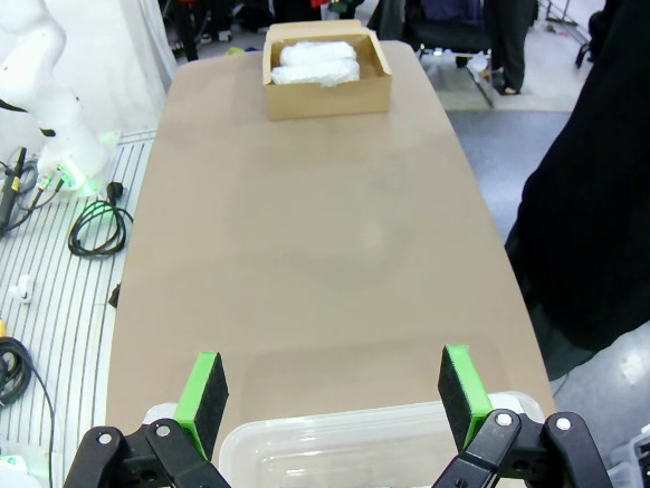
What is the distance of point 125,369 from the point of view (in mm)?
503

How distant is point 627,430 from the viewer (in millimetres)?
1175

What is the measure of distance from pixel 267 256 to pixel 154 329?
0.198 meters

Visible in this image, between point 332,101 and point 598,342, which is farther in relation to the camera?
point 332,101

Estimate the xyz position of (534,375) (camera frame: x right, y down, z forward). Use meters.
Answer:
(0.278, 0.175, 0.474)

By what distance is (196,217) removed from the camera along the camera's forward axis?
25.52 inches

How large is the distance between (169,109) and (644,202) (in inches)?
35.47

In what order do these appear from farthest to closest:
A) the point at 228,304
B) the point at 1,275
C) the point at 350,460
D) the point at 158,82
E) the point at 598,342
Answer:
the point at 158,82, the point at 1,275, the point at 598,342, the point at 228,304, the point at 350,460

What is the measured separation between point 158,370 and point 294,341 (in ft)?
0.627

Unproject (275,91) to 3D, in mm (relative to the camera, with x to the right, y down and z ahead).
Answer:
(-93, -285, 722)

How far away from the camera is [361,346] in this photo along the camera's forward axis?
515 mm

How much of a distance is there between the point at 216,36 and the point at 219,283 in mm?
2754

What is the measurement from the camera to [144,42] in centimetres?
177.5

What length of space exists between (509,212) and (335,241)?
1.478 meters

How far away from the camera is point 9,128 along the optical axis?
1.633 meters

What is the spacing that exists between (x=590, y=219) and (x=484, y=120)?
6.112 feet

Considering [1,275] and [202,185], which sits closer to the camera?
[202,185]

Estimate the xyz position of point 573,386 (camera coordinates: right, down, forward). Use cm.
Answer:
(97.0, 55.8, 131.9)

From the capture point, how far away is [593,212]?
0.524m

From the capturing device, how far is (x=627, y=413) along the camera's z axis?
1213 mm

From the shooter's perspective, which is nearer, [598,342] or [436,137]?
[598,342]

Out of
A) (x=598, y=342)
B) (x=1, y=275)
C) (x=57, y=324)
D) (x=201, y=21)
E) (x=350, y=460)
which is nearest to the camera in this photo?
(x=350, y=460)

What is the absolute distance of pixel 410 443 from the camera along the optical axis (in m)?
0.441
